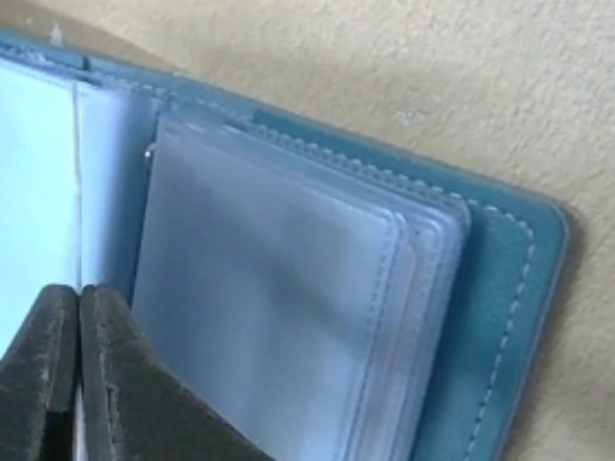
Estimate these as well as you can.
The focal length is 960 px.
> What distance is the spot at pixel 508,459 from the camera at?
0.160m
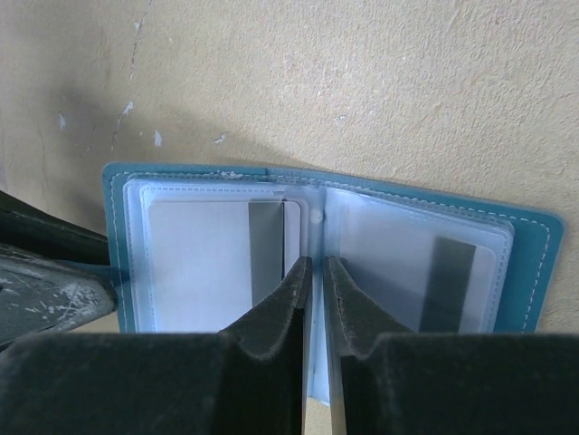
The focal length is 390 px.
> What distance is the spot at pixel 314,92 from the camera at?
0.139m
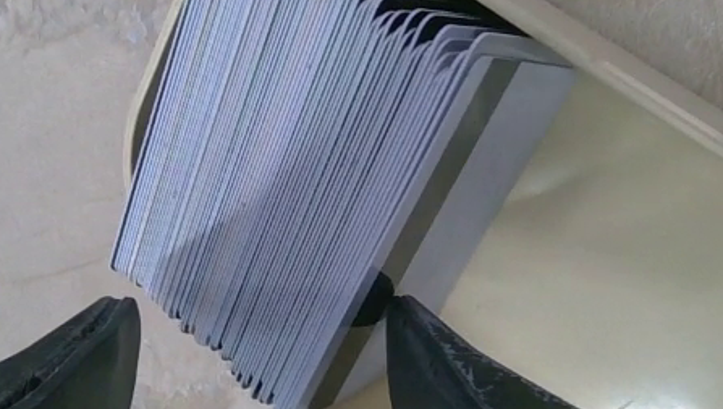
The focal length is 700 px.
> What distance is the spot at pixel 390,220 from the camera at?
0.126m
